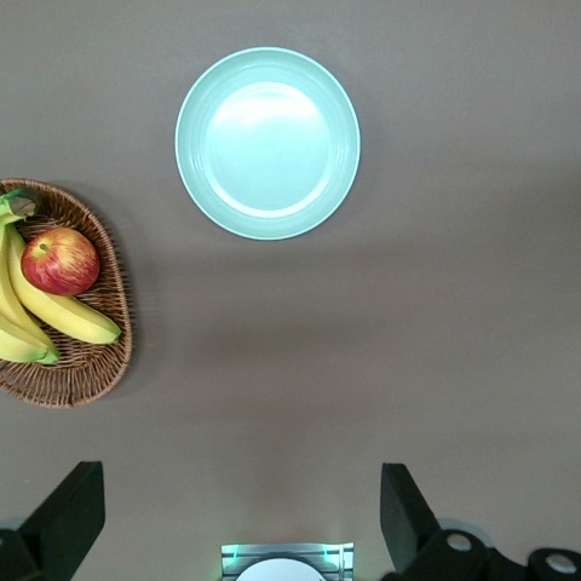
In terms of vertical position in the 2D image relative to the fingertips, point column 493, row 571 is further down.
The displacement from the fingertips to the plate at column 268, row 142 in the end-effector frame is 0.3 centimeters right, 20.0 centimeters up and 37.4 centimeters forward.
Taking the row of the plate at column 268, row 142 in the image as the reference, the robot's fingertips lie below it.
